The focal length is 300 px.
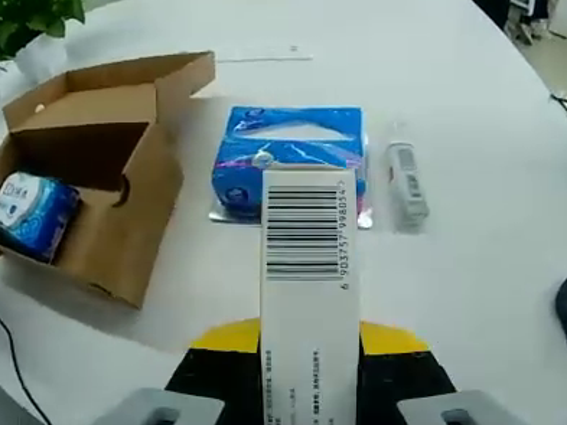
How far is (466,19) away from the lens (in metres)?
0.522

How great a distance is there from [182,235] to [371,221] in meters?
0.185

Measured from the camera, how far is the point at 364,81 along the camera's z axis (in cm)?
39.5

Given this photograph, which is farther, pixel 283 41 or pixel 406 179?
pixel 283 41

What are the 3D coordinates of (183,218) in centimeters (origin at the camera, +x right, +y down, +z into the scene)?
(-10.3, 0.7, 30.3)

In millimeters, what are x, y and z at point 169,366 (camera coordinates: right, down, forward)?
(-99, 135, 227)

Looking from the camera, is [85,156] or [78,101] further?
[78,101]

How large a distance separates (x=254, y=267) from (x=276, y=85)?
10.46 inches

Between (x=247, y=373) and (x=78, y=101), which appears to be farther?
(x=78, y=101)

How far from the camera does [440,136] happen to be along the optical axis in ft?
1.079

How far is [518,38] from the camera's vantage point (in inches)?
74.79

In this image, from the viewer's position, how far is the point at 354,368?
0.077m

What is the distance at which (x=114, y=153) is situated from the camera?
0.293 meters

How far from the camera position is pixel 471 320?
8.61 inches

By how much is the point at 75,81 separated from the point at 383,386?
0.560 m

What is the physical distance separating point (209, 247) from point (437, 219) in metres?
0.223

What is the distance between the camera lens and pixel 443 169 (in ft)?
0.995

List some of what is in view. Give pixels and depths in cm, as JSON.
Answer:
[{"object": "tall white barcode carton", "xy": [309, 324], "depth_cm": 8.0}]
